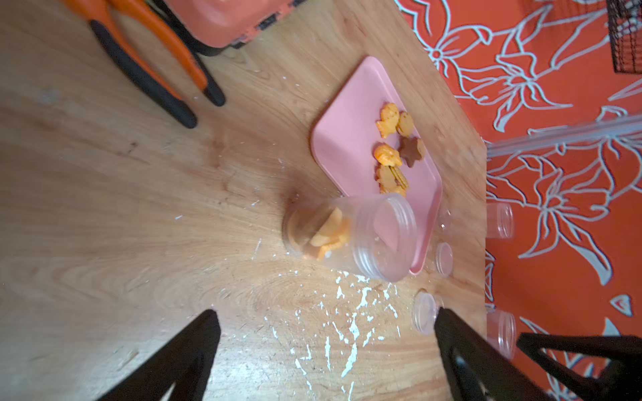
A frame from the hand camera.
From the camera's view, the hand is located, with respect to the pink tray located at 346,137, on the left.
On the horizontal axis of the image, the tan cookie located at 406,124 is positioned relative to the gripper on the right.
